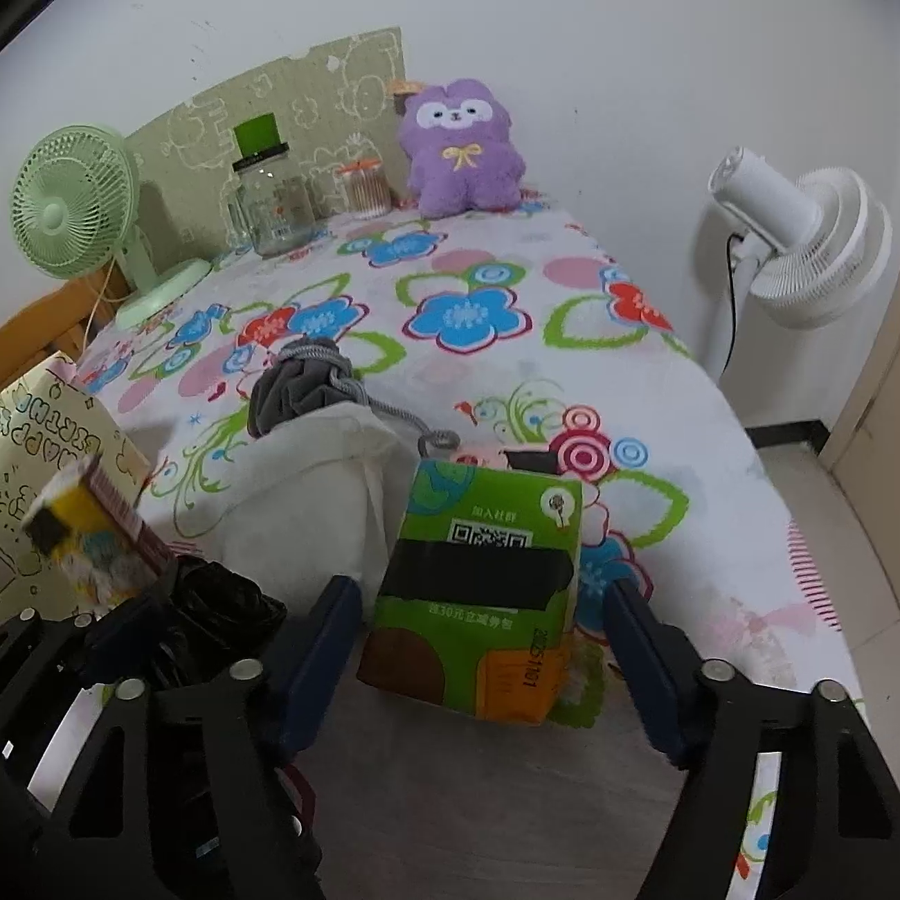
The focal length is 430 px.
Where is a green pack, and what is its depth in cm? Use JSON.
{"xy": [484, 589], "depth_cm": 11.3}
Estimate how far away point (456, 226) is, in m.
0.400
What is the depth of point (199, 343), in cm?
31.2
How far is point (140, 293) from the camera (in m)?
0.444
